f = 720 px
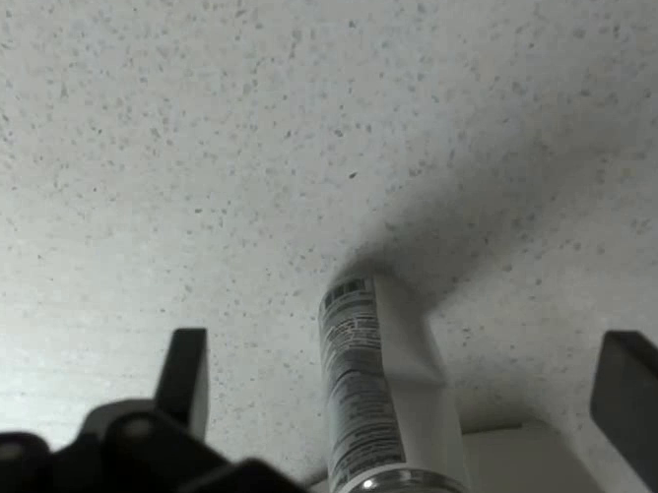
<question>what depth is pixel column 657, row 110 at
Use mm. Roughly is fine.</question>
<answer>362 millimetres</answer>
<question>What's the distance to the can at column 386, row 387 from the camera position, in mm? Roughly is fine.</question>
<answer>316 millimetres</answer>
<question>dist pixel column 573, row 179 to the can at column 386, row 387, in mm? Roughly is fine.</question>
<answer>148 millimetres</answer>
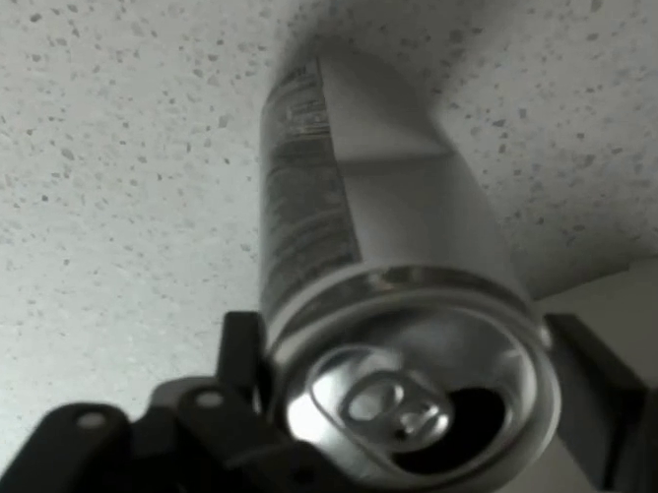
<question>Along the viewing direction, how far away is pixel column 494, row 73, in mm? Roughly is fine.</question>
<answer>262 millimetres</answer>
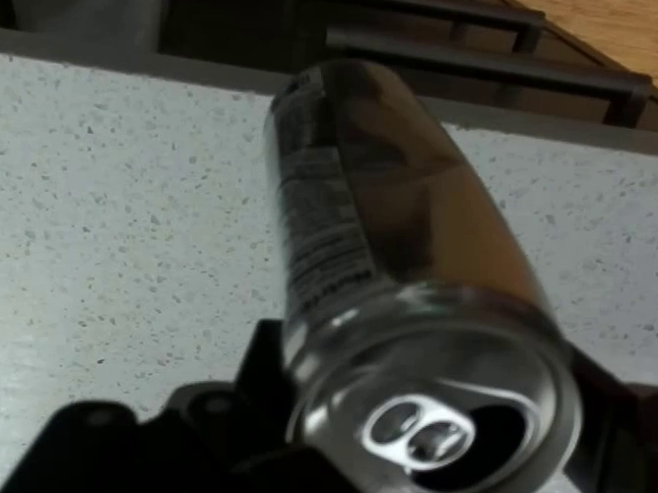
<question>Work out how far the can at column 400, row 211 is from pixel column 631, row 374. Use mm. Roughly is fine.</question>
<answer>284 millimetres</answer>
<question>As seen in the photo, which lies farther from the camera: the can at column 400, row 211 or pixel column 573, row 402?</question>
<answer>the can at column 400, row 211</answer>
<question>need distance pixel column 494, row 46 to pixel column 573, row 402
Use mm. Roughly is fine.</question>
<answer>452 millimetres</answer>
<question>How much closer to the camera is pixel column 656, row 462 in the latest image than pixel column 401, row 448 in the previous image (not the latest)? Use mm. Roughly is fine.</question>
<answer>44 millimetres</answer>
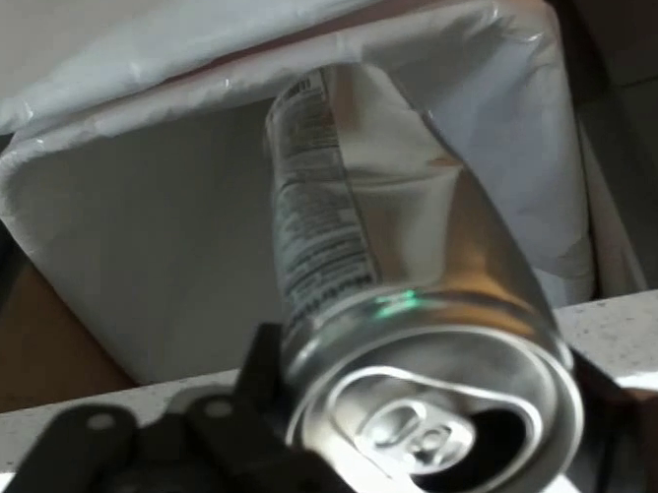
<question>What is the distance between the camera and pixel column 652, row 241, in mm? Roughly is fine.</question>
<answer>326 millimetres</answer>
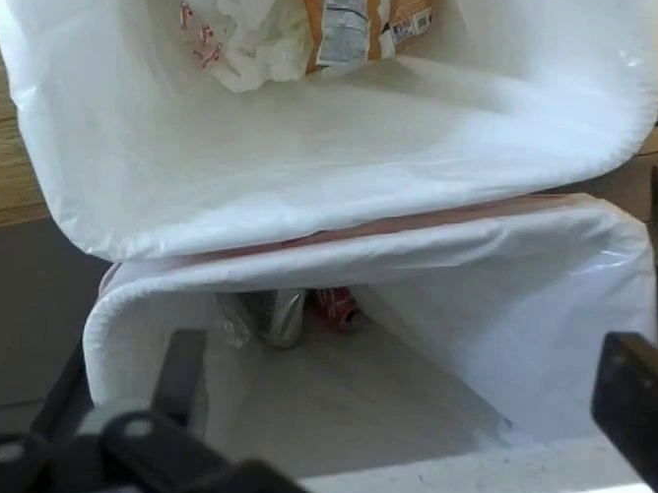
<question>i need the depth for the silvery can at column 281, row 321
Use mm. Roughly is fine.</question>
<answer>714 millimetres</answer>
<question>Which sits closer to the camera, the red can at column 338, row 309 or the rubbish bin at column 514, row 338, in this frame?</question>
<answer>the rubbish bin</answer>
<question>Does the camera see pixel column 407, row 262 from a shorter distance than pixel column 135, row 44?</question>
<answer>yes</answer>
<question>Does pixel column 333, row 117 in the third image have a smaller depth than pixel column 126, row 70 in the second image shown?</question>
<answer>yes</answer>
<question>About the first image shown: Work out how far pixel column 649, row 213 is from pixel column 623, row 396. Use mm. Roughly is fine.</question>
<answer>262 millimetres</answer>
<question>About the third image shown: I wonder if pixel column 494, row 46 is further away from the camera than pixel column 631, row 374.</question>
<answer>yes</answer>
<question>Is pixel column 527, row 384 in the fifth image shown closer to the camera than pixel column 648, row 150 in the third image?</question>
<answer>no</answer>
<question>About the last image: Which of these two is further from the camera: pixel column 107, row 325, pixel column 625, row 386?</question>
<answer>pixel column 107, row 325</answer>
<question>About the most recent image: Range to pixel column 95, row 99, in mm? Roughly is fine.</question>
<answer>492 millimetres</answer>
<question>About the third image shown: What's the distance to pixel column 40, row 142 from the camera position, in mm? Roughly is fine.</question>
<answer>294 millimetres</answer>
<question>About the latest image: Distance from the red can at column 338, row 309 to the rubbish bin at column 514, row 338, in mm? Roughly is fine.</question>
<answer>246 millimetres</answer>
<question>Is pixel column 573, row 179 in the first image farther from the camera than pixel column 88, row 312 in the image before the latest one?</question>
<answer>no</answer>
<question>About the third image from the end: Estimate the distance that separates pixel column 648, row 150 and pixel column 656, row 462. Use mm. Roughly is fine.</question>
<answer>262 millimetres</answer>
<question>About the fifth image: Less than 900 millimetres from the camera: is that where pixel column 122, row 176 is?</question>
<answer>yes</answer>
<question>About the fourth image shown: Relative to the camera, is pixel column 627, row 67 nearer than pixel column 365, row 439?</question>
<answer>no</answer>
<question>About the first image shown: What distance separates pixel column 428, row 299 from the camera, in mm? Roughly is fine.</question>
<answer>407 millimetres</answer>
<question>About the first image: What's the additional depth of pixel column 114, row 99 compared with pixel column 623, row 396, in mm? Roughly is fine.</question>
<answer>187 millimetres</answer>
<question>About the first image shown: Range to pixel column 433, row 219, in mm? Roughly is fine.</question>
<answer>383 millimetres</answer>
